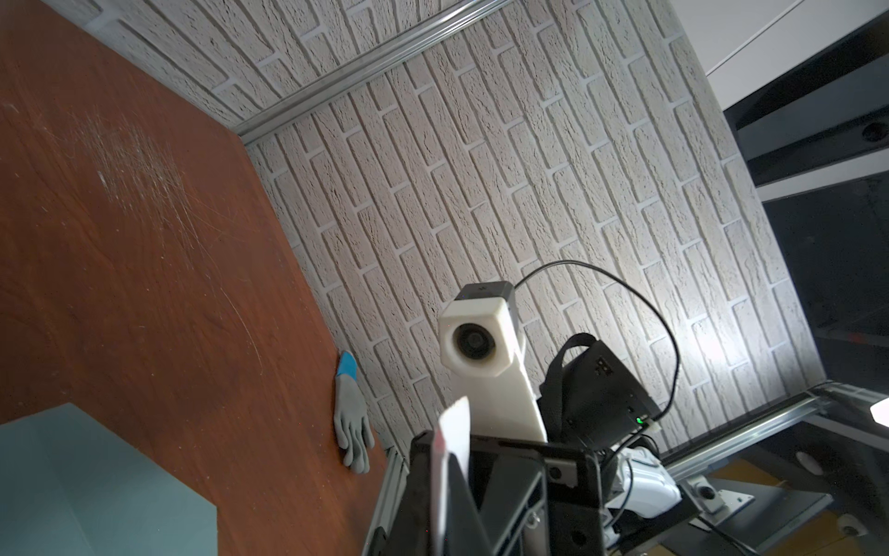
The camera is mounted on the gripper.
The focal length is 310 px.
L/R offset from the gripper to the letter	0.2 inches right.
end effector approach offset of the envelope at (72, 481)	2.6 inches.
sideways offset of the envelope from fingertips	9.0 inches left.
